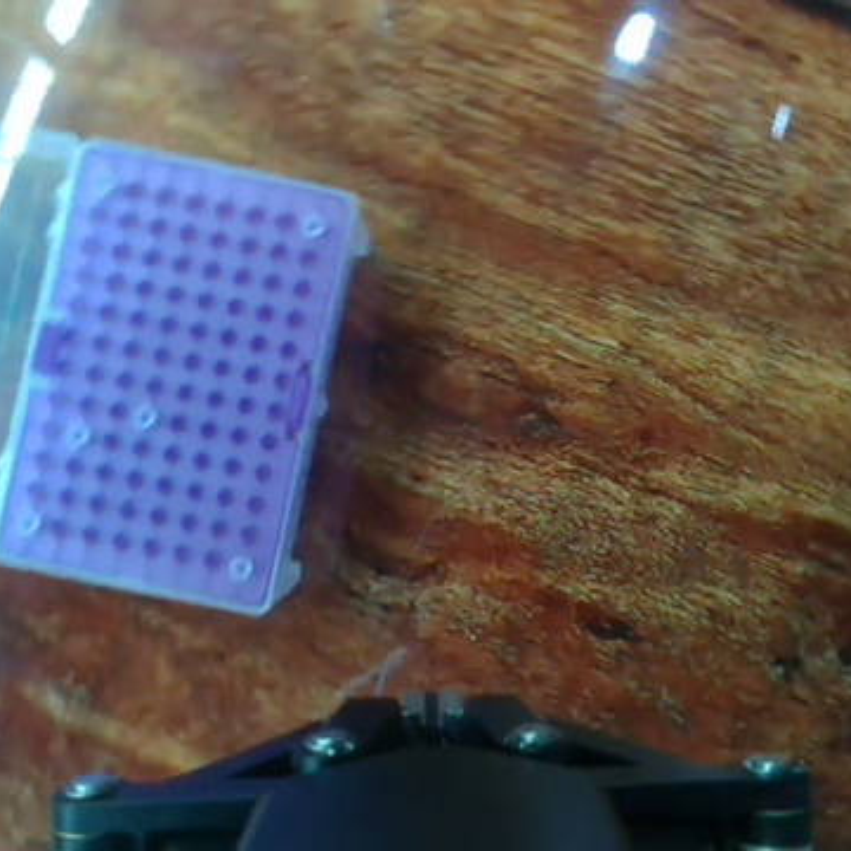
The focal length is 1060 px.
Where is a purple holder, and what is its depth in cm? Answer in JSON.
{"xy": [152, 469], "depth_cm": 30.4}
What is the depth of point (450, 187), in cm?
34.8
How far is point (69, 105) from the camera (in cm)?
35.7
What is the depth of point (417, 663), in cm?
34.3
